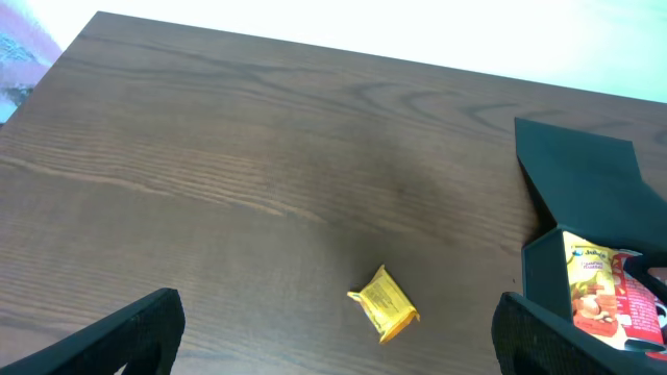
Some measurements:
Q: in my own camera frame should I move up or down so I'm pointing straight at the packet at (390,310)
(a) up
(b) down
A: b
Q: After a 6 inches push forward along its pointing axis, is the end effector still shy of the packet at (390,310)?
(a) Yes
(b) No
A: a
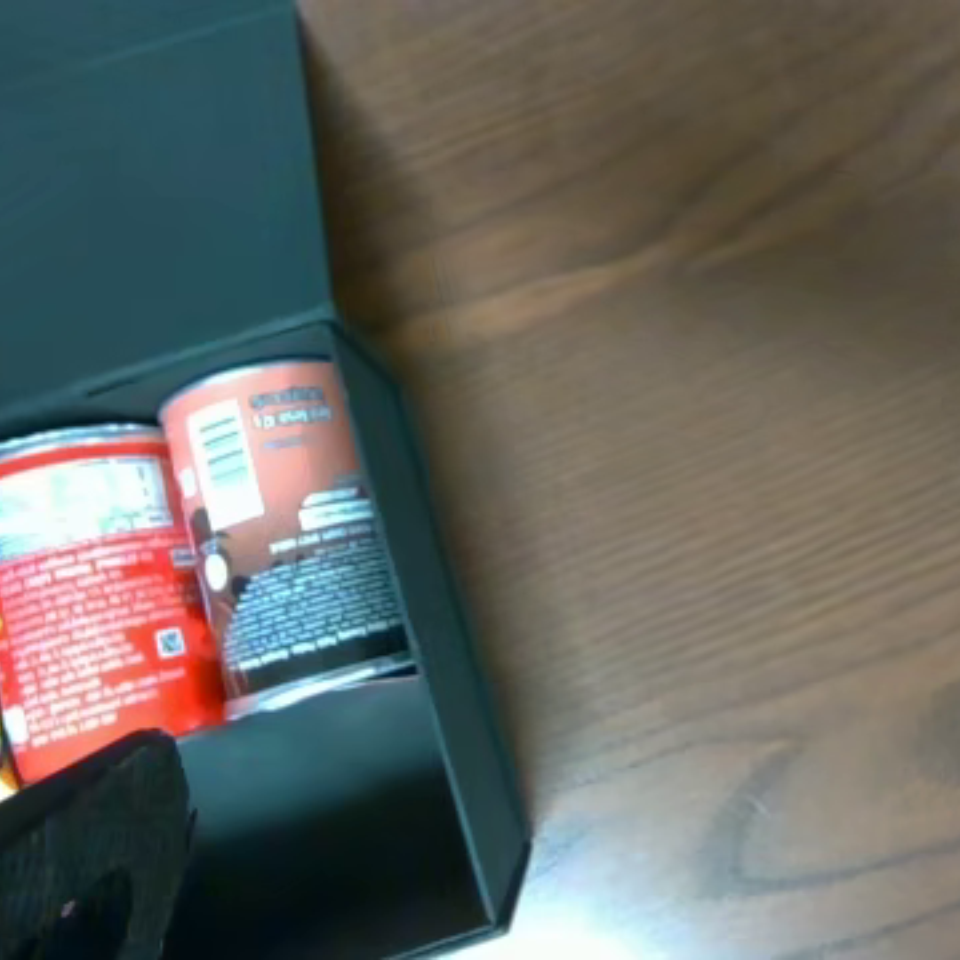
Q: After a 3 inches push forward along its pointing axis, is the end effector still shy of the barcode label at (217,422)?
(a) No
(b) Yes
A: b
